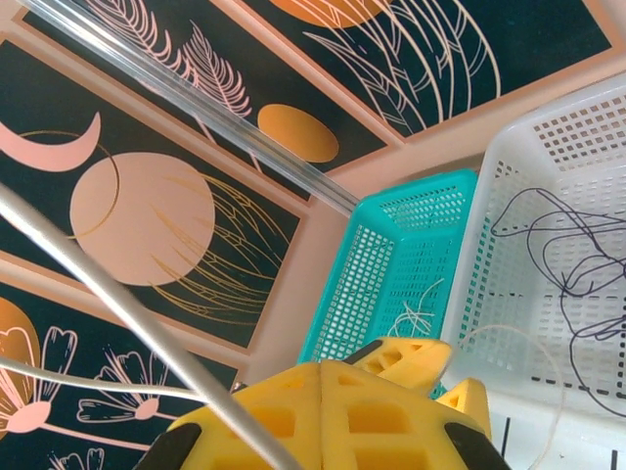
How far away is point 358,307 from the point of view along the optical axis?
2.218ft

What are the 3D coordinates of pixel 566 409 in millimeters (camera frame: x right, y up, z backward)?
(213, -143, -320)

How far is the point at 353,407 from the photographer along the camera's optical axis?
70 millimetres

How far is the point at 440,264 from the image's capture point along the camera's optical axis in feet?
2.02

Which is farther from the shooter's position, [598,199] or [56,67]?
[56,67]

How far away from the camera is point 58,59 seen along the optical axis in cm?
66.3

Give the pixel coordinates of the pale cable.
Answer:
(147,333)

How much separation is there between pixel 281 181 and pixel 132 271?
14.31 inches

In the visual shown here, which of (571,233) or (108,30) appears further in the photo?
(108,30)

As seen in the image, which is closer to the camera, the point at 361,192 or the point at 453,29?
the point at 453,29

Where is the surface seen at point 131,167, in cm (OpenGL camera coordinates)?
(-33.5, 13.2, -71.1)

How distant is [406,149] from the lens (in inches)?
27.51

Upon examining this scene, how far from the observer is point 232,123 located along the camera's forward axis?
0.80 meters

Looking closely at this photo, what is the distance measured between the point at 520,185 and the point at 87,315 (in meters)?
0.70

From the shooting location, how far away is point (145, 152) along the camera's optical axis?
72.6 cm

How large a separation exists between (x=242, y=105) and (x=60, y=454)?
67.7 cm

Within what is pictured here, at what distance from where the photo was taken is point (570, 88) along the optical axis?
1.544 feet

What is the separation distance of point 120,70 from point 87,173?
0.679ft
